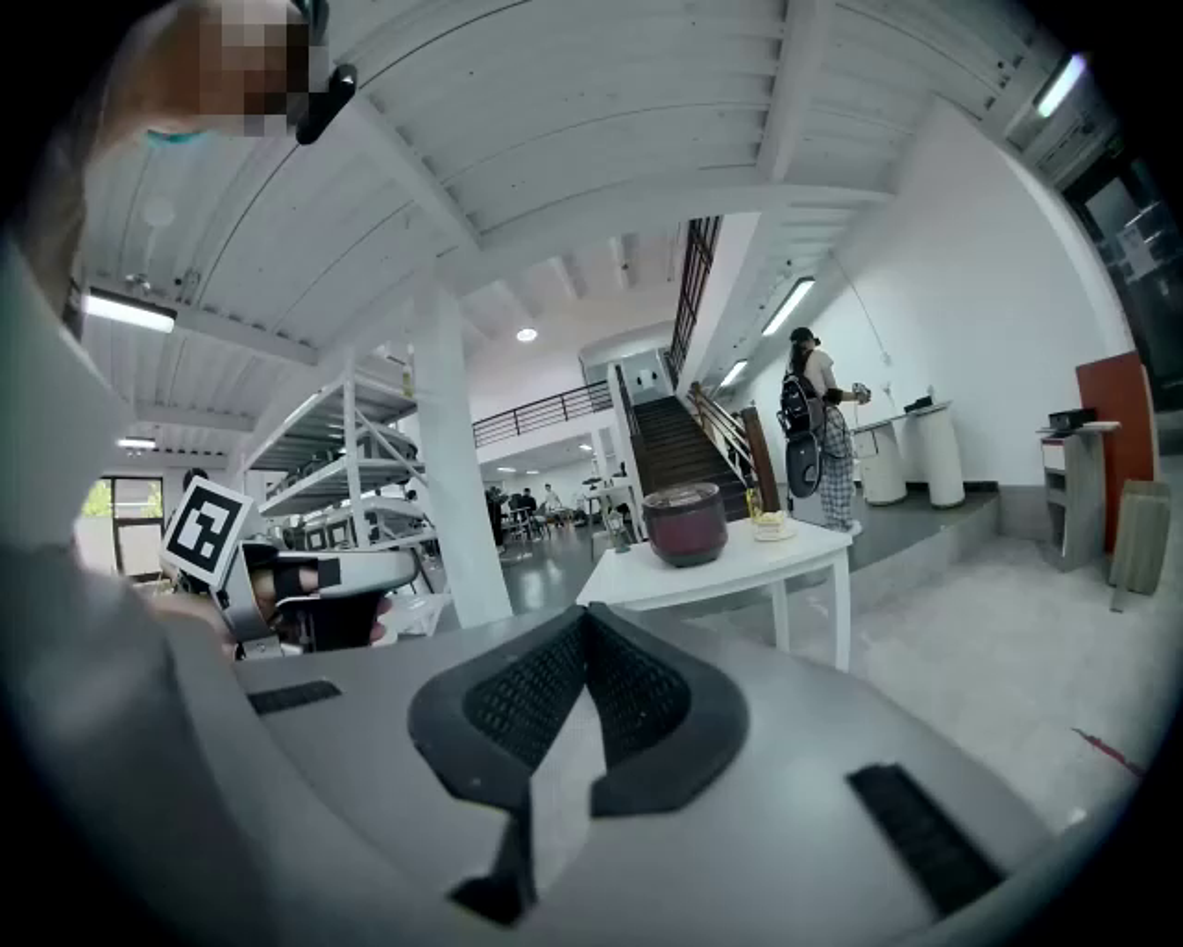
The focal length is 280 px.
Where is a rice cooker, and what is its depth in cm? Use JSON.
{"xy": [688, 524], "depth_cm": 74.9}
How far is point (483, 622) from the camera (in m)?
1.419
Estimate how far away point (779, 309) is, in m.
2.534
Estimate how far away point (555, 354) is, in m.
7.937
